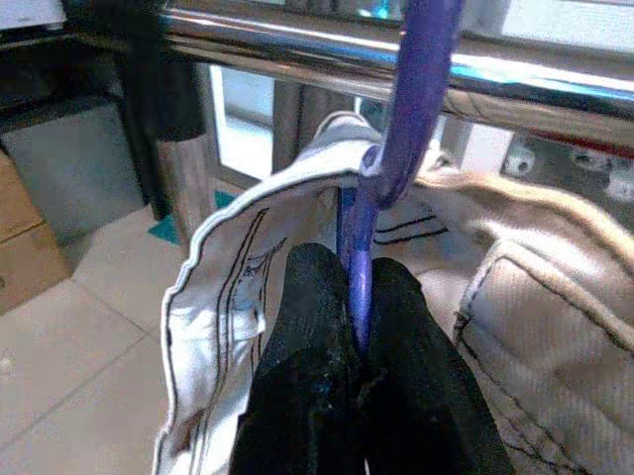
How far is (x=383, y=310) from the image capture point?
7.2 cm

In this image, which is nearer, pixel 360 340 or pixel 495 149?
pixel 360 340

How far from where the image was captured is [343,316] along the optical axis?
0.070 metres

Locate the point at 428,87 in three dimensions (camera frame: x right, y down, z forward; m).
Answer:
(0.019, -0.025, 0.068)

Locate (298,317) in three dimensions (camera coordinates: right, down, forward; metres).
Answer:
(-0.003, 0.014, 0.068)

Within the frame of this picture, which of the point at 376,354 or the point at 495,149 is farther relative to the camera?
the point at 495,149

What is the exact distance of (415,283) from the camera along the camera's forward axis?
0.081 metres

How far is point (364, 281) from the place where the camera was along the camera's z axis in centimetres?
7.7

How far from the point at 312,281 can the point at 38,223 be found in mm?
1290

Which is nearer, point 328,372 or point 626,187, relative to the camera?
point 328,372

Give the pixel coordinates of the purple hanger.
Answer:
[396,148]

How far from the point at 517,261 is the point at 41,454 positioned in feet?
3.659

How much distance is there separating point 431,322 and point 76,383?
1.143 meters

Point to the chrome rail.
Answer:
(555,83)

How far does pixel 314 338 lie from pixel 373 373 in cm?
1.1

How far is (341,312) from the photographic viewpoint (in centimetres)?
7.0

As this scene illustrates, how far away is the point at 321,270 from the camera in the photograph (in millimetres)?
81

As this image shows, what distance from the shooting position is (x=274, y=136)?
110.5 centimetres

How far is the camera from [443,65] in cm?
6.5
